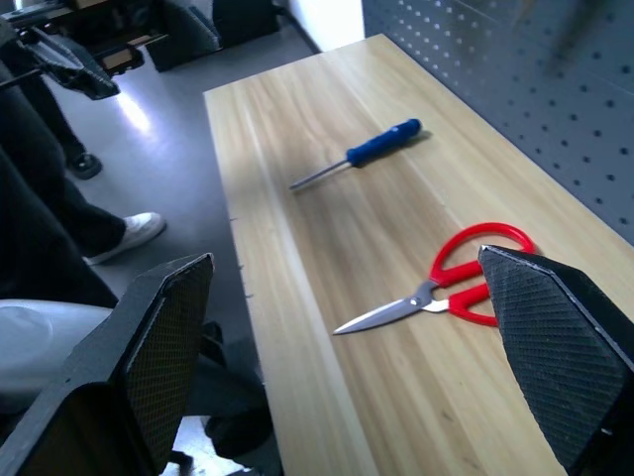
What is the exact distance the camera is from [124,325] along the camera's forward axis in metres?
0.066

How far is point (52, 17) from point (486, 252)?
0.289m

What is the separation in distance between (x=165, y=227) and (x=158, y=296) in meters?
1.472

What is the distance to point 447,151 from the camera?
1.301ft

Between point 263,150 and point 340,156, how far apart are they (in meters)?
0.098

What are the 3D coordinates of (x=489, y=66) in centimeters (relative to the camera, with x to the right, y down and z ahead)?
(17.8, -16.8, 38.1)

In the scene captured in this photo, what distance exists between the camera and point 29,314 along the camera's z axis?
338 millimetres

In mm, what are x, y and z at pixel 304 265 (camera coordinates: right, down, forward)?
(-4, 24, 343)

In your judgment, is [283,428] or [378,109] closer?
[283,428]

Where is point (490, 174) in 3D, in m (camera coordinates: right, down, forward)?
(0.170, -0.060, 0.363)

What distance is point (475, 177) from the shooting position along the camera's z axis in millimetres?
365

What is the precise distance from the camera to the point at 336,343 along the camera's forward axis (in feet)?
0.951

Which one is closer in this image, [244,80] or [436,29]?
[436,29]

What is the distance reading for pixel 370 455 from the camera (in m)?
0.238

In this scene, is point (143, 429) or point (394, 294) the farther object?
point (394, 294)

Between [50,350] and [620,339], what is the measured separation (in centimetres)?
39.3

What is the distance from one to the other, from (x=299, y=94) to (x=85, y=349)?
1.692 ft

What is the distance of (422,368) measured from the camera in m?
0.265

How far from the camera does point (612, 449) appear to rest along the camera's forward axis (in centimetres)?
6.1

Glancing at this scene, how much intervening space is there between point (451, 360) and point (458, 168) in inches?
7.70

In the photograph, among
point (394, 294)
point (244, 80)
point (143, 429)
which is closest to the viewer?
point (143, 429)

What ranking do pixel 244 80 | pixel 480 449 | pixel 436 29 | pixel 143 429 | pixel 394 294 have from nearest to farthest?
pixel 143 429
pixel 480 449
pixel 394 294
pixel 436 29
pixel 244 80

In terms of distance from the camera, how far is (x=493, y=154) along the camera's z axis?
379mm
